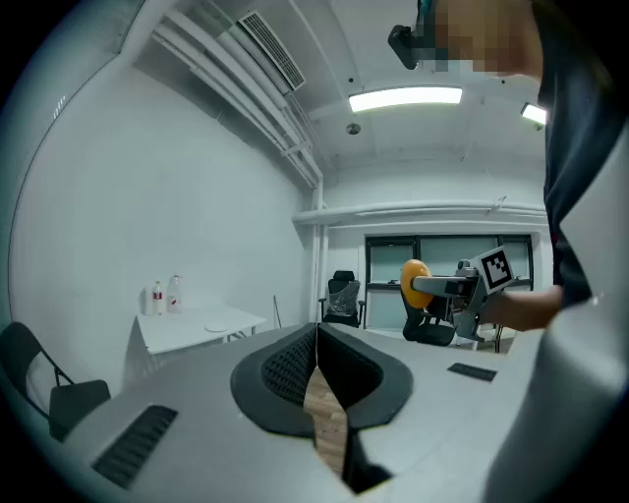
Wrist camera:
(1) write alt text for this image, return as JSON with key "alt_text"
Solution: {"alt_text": "Fisheye view of a plain room with chairs and a side table, where a person at the right holds a gripper device grasping a rounded object."}
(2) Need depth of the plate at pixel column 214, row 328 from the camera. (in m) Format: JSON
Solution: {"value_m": 0.78}
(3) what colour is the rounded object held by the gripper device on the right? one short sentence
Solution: It is orange-yellow.
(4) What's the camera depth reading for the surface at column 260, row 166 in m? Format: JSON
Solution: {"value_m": 1.85}
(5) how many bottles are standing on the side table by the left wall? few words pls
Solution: Two bottles
